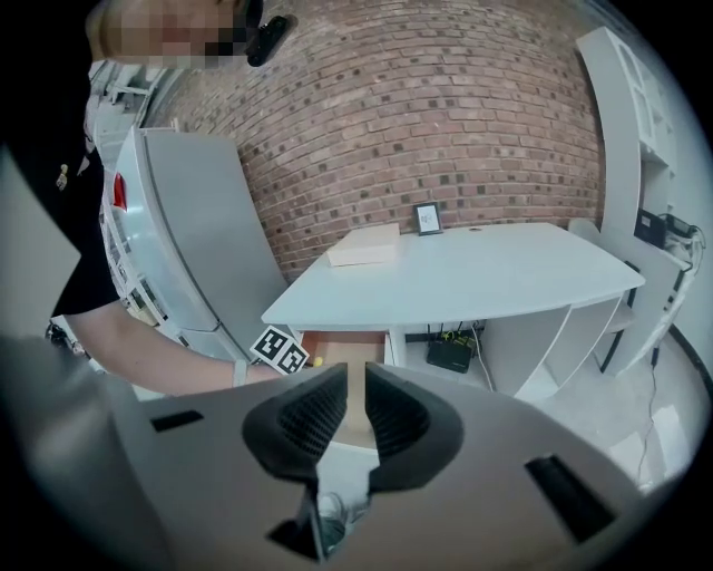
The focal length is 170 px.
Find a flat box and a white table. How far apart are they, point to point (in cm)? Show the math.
Flat box: at (362, 248), depth ≈ 55.6 cm
White table: at (469, 274), depth ≈ 38.6 cm
Gap in the image plane ≈ 28.6 cm
Depth gap = 55.6 - 38.6 = 17.0 cm
Straight-line distance = √(gap in the image plane² + depth gap²) = √(28.6² + 17.0²) = 33.3 cm
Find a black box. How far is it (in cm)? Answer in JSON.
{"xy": [452, 355], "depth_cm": 90.4}
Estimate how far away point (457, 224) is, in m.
0.73
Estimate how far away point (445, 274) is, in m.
0.41
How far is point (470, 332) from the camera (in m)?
0.98
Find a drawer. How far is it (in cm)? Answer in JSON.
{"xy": [341, 348], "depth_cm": 56.0}
